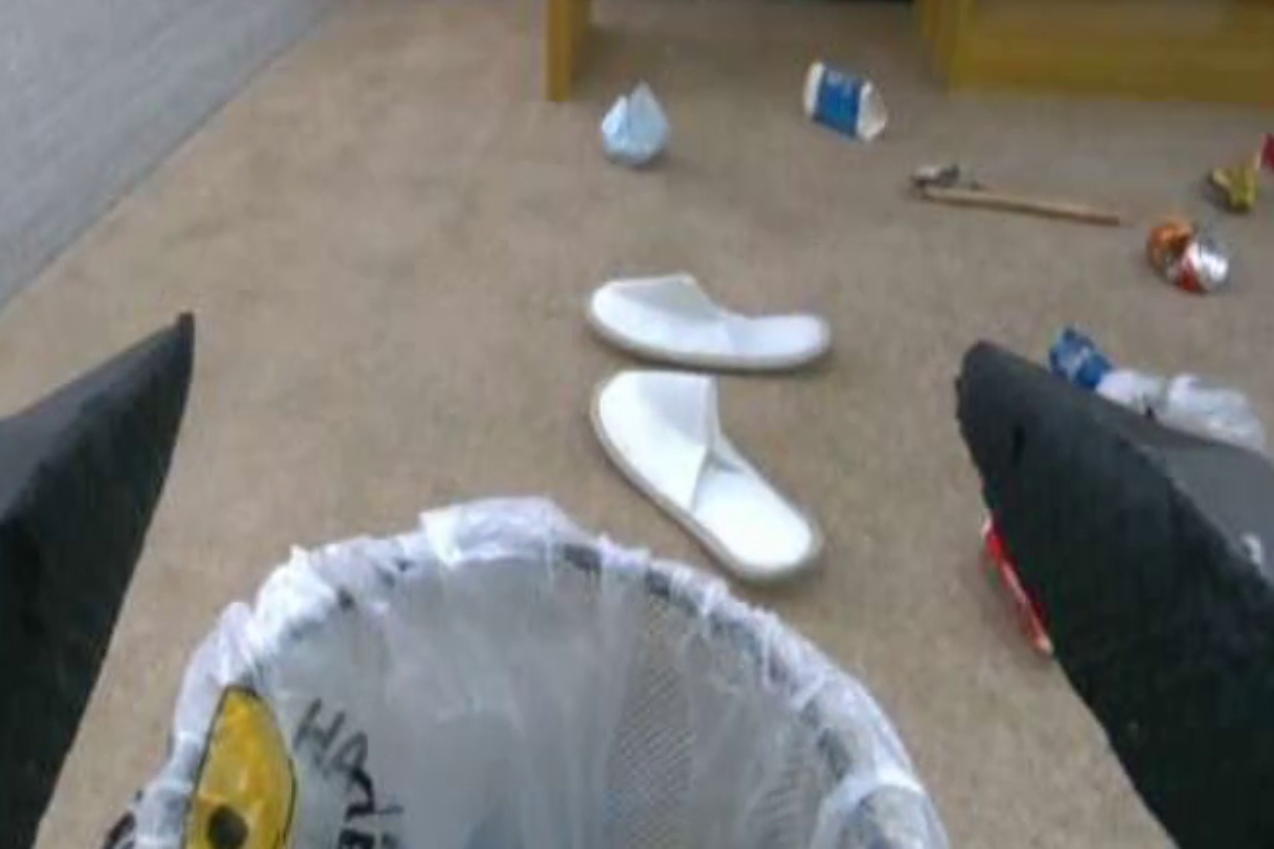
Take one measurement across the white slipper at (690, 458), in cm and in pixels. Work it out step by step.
True span ≈ 22.2 cm
Opposite edges: (629, 371), (775, 579)
Apparent span = √((775 − 629)² + (579 − 371)²) = 254 px
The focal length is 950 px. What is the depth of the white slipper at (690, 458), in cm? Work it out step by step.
Distance = focal length × true span ÷ apparent span = 950 × 22.2 ÷ 254 = 83.0 cm
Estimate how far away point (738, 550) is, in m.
0.742
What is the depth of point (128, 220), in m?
1.278
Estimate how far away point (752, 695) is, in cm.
33.2
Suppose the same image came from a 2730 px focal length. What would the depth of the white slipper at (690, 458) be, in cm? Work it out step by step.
Distance = focal length × true span ÷ apparent span = 2730 × 22.2 ÷ 254 = 238.6 cm
